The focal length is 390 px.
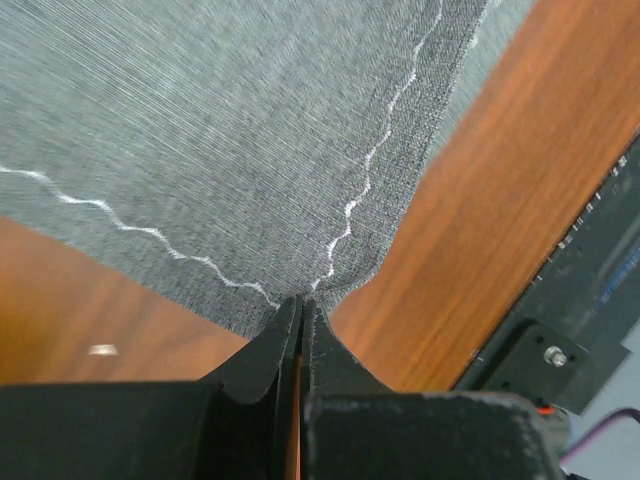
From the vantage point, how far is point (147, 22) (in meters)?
0.160

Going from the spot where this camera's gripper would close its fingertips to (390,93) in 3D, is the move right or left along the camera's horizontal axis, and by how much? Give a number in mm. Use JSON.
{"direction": "right", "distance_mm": 39}

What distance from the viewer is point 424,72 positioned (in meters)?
0.184

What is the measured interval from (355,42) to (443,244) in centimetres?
12.4

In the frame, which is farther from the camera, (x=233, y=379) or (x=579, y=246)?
(x=579, y=246)

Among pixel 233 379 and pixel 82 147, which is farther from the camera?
pixel 82 147

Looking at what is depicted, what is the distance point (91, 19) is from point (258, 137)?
80mm

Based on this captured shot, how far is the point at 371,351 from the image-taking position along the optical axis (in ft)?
0.821

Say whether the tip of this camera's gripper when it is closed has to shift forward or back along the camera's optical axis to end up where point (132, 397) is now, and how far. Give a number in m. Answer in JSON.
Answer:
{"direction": "back", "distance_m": 0.116}

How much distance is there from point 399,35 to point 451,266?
0.136 metres

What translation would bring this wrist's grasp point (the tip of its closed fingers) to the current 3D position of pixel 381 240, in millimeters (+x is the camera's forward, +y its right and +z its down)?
(48, 36, -26)

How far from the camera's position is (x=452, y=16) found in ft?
0.592

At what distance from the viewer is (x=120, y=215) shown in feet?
0.570

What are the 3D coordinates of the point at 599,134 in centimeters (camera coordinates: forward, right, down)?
(23.9, 16.9, -6.7)

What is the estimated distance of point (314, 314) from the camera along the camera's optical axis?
12.2 centimetres

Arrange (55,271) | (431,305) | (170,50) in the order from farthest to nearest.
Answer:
1. (431,305)
2. (55,271)
3. (170,50)

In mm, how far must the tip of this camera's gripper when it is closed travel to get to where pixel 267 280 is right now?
46

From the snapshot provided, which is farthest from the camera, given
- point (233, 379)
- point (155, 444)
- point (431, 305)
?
point (431, 305)

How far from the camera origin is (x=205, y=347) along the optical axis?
219mm

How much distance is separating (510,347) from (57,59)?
30.4 centimetres

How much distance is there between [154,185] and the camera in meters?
0.176

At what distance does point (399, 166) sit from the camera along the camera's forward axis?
7.59 inches

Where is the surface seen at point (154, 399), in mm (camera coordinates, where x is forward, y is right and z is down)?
(32, -14, 13)

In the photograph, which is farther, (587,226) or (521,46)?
(587,226)

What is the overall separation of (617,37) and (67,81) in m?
0.284

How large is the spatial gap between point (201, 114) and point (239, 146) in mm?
21

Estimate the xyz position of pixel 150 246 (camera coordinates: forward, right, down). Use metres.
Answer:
(0.178, -0.081, 0.001)
